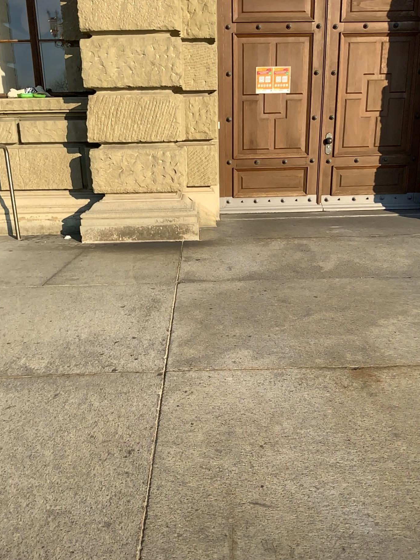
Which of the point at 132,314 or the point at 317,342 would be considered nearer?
the point at 317,342

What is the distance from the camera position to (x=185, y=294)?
3471 millimetres

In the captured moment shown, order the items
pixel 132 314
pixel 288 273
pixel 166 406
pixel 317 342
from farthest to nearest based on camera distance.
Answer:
1. pixel 288 273
2. pixel 132 314
3. pixel 317 342
4. pixel 166 406

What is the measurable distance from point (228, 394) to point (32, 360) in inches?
42.9

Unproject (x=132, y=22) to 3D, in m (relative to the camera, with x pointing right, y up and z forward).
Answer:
(-0.73, 2.44, 4.54)

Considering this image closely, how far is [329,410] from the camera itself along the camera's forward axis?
2068mm

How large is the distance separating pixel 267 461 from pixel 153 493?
0.42 meters

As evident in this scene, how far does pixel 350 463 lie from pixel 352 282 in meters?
2.08

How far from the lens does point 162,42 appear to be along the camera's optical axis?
4.64 m

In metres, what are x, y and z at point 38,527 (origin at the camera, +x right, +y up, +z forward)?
(-0.53, -0.76, 1.51)

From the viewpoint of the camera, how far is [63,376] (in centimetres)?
240

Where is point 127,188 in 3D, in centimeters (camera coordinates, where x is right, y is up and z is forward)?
(-84, 94, 498)

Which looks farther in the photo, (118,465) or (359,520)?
(118,465)

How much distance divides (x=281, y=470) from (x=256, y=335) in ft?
3.71

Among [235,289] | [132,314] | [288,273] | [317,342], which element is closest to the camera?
[317,342]

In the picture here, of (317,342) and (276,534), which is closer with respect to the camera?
(276,534)

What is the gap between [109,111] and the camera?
15.7ft

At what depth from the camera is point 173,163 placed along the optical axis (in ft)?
16.2

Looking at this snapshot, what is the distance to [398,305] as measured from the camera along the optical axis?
10.5 ft

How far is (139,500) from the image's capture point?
1606 millimetres

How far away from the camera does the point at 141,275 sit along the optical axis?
12.7 ft

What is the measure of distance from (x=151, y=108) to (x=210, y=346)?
301cm

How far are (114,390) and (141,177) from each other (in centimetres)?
311
